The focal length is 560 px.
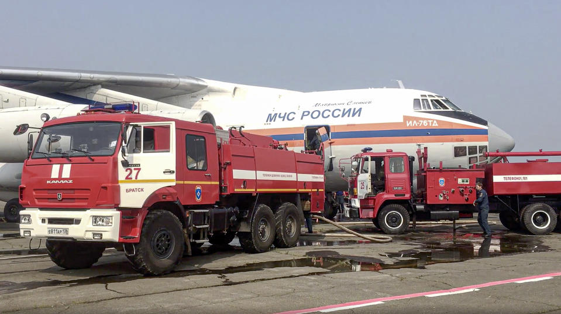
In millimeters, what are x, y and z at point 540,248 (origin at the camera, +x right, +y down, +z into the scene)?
(5710, 1995, 12234)

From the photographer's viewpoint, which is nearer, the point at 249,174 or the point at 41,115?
the point at 249,174

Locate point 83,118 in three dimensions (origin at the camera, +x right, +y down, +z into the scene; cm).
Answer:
(-310, -61, 879)

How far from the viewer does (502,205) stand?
15711 mm

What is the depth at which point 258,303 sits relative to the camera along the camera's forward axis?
21.2 feet

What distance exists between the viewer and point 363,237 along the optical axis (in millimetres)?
13625

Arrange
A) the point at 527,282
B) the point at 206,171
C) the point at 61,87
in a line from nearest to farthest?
the point at 527,282
the point at 206,171
the point at 61,87

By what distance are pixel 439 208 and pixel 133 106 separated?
9.45 metres

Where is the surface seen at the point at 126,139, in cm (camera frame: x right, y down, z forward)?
(-234, -27, 845)

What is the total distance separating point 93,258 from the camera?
9.54 meters

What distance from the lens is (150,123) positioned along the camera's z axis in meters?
8.78

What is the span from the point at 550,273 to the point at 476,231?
308 inches

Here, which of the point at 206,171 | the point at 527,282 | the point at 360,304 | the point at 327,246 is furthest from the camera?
the point at 327,246

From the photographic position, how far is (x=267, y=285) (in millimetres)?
7684

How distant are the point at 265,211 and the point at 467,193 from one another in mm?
6800

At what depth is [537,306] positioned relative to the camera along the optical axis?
6.36 metres

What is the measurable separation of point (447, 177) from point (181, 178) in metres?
8.99

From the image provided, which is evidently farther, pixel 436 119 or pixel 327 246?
pixel 436 119

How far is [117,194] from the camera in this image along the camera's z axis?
8094mm

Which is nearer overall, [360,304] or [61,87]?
[360,304]

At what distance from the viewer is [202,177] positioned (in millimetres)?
9852

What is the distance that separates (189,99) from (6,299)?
48.1 ft

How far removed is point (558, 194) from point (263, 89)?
10.4m
